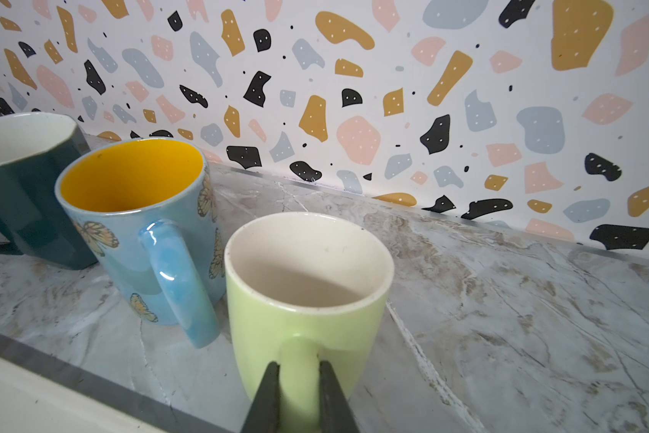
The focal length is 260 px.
To carry something from the handle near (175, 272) over to the pale green mug, which direction in the camera image does the arm travel, right or left?
right

Shove the pale green mug away from the handle: does it go right or left in this picture?
right

